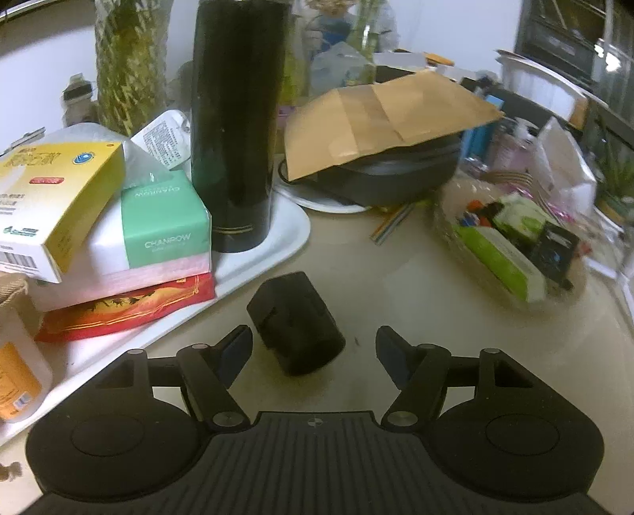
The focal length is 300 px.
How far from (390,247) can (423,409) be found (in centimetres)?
22.1

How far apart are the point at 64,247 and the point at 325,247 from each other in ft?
0.666

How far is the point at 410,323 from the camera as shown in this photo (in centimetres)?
20.4

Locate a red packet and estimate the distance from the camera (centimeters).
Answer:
(127, 305), 16.4 centimeters

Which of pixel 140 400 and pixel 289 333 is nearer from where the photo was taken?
pixel 140 400

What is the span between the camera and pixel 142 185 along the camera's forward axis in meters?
0.176

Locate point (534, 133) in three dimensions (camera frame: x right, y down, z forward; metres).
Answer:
(0.420, -0.249, 0.402)

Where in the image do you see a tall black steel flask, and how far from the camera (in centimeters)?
(234, 131), 17.6 centimeters

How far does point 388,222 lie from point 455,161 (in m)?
0.134

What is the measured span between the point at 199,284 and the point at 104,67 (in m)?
0.230

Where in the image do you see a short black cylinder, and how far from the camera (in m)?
(297,325), 0.149 m

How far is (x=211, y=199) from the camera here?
0.203 meters

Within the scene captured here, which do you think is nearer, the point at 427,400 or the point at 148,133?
the point at 427,400

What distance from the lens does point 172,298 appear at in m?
0.171

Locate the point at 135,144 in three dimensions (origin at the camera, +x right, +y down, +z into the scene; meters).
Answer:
(-0.139, -0.093, 0.185)

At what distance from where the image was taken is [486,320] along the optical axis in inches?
8.36

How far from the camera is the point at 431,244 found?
0.939 ft

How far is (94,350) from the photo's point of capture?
5.40 inches

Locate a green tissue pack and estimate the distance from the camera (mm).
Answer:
(167,222), 162 mm

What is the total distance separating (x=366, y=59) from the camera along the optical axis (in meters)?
0.447

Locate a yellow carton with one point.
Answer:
[52,198]

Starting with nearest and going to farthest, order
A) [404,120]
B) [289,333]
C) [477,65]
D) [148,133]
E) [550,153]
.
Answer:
1. [289,333]
2. [148,133]
3. [404,120]
4. [550,153]
5. [477,65]
